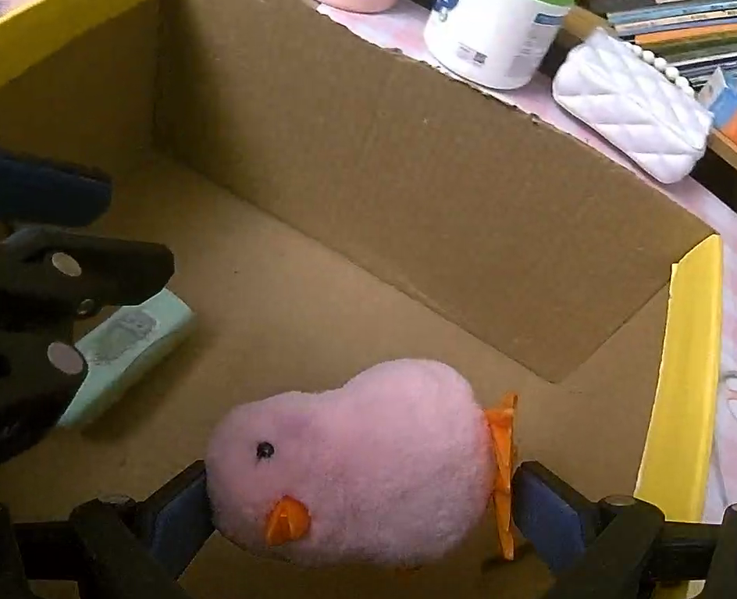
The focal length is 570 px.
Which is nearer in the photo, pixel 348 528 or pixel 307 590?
pixel 348 528

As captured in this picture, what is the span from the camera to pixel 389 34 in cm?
42.1

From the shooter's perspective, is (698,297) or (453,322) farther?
(453,322)

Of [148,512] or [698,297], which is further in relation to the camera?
[698,297]

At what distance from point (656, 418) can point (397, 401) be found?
83mm

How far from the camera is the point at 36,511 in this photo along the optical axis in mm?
176

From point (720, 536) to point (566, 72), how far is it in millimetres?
397

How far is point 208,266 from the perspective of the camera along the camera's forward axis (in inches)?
9.99

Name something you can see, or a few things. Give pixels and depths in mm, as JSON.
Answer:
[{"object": "open cardboard box", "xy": [386, 142], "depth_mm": 217}, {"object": "pink plush chick", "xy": [354, 462], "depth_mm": 114}]

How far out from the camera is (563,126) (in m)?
0.41

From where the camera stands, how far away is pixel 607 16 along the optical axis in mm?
482

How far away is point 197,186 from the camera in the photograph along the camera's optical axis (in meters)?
0.28

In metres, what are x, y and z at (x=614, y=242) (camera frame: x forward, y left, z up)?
(0.201, -0.090, 0.022)

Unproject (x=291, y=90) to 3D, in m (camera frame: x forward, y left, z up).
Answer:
(0.219, 0.030, 0.082)

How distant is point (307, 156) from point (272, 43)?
5.1 centimetres

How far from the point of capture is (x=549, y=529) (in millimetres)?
106

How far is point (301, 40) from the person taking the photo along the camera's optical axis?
0.20 metres

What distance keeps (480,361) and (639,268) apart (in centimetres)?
8.9
